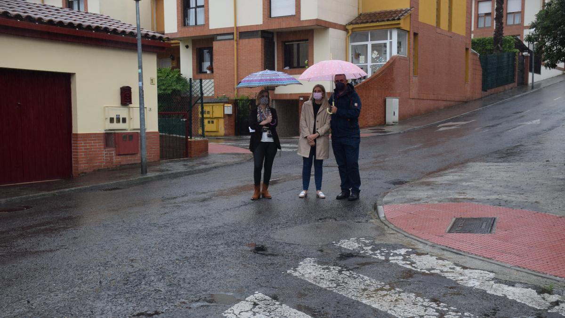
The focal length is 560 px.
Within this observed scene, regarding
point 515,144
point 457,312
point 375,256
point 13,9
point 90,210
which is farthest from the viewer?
point 515,144

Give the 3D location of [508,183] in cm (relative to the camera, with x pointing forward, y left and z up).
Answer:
(1010, -409, -45)

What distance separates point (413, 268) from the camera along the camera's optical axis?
18.1ft

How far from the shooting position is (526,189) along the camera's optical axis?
9445 millimetres

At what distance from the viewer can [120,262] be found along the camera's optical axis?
577cm

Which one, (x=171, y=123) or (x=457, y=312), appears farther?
(x=171, y=123)

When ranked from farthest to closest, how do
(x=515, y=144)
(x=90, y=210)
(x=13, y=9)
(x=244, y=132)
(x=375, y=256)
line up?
(x=244, y=132), (x=515, y=144), (x=13, y=9), (x=90, y=210), (x=375, y=256)

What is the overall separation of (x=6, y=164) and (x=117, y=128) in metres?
3.02

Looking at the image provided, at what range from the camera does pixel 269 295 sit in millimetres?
4734

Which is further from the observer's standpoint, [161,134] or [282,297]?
[161,134]

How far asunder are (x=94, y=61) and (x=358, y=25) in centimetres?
1739

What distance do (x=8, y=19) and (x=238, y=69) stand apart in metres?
17.8

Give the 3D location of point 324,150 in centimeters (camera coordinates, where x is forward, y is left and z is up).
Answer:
(927, -69, 13)

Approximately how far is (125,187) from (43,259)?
19.4 feet

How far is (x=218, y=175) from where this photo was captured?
13.2m

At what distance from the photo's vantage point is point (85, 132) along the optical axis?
45.6 ft

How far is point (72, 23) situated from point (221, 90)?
1671 centimetres

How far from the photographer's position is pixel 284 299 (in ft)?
15.2

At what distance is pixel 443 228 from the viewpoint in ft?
23.5

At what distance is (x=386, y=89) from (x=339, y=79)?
19.1m

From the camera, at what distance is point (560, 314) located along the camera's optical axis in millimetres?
4305

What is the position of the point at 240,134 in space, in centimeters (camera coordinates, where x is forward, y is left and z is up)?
(2870, 217, 128)

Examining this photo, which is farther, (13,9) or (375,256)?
(13,9)
